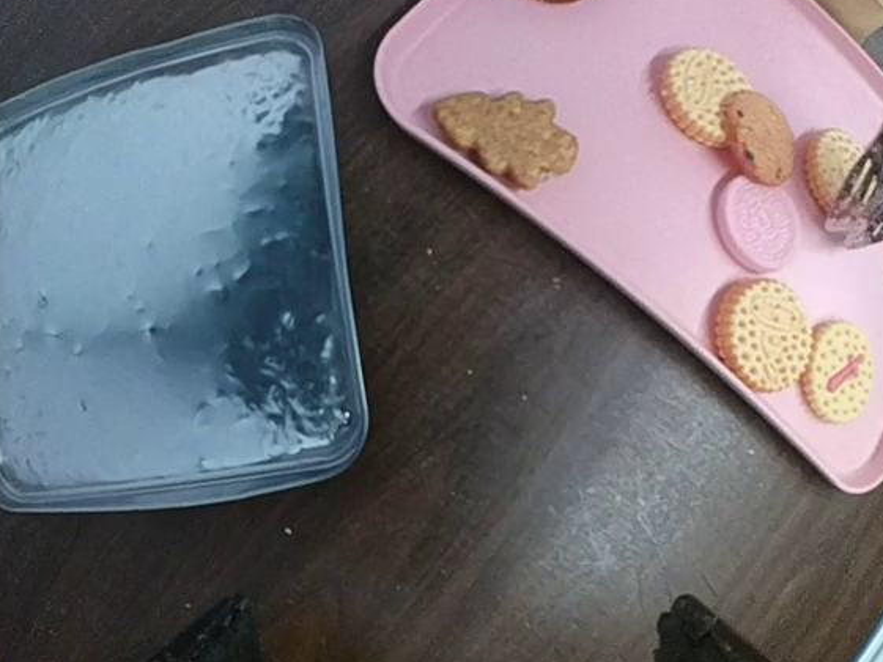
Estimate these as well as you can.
(1) Suppose a straight sweep across the picture passes the lid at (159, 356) and then the tan cookie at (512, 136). Does it end on the right or left side?
A) left
B) right
Solution: B)
(2) Suppose the camera were aimed squarely at the tan cookie. Which way, left or right, should it pan to center the lid?
A) left
B) right
Solution: A)
(3) If the items were listed from top to bottom as they appear in the image, would the lid come after the tan cookie?
A) no
B) yes
Solution: B)
(4) After rotating the image 180 degrees, would the tan cookie be shown lower than the lid?
A) yes
B) no
Solution: A)
